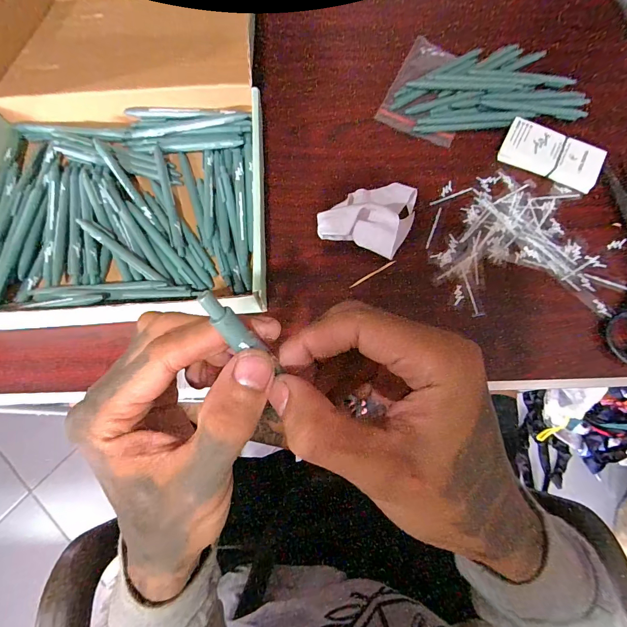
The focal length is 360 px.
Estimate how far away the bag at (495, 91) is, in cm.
45.1
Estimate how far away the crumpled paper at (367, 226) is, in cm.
39.0
